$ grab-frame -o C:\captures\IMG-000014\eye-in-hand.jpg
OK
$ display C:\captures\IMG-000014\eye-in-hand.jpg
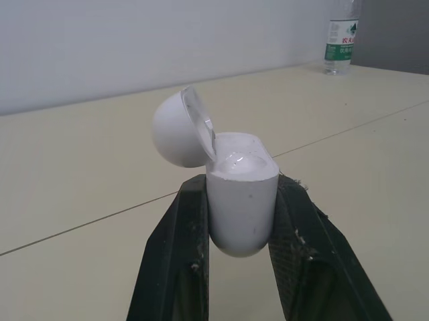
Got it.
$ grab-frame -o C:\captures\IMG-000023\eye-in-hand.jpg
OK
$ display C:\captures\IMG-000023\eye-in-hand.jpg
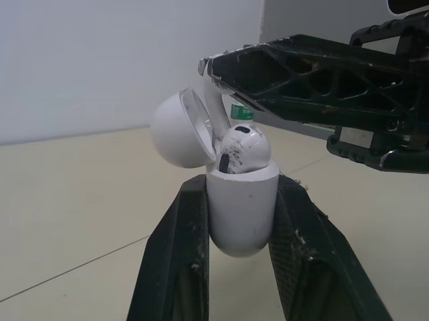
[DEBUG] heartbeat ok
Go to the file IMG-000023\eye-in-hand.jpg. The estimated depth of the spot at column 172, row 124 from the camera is 7.0 cm.
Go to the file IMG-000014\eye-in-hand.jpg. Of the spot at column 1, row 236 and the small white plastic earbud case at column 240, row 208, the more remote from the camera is the spot at column 1, row 236.
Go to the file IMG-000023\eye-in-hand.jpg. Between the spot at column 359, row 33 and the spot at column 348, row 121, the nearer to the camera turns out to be the spot at column 348, row 121.
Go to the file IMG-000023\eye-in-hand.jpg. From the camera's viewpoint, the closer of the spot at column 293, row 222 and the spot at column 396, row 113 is the spot at column 293, row 222.
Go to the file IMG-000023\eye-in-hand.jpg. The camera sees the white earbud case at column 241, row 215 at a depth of 7.1 cm.
